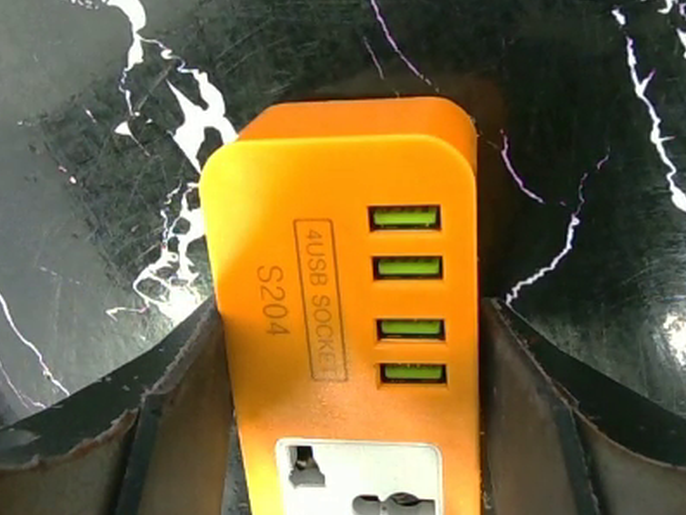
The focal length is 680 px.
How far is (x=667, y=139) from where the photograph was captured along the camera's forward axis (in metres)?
0.127

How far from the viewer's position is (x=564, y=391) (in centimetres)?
9.1

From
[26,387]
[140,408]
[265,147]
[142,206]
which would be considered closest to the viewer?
[140,408]

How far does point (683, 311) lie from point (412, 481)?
66 millimetres

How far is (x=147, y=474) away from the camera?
0.084 meters

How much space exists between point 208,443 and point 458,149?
6.4cm

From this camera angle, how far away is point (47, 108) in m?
0.168

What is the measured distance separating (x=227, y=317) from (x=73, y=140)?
72mm

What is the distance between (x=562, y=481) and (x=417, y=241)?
0.047m

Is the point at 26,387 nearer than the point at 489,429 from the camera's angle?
No

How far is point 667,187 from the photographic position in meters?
0.131

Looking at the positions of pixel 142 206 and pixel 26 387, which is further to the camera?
pixel 26 387

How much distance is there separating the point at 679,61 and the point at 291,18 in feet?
0.253

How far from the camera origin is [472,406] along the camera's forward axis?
0.128 metres

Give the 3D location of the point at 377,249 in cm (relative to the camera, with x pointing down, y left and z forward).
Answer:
(-0.1, -0.6, 11.7)

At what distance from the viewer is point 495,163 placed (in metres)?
0.139

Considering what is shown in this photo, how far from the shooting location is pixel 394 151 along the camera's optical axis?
0.110 m

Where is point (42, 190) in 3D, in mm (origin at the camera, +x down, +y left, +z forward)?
(-17, 79, 179)

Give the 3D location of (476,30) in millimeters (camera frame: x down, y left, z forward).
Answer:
(-45, -26, 130)

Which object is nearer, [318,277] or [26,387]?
[318,277]

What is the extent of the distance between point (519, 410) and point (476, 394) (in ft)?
0.077

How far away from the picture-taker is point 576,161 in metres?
0.134

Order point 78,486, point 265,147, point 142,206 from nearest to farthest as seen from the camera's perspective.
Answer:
point 78,486 < point 265,147 < point 142,206
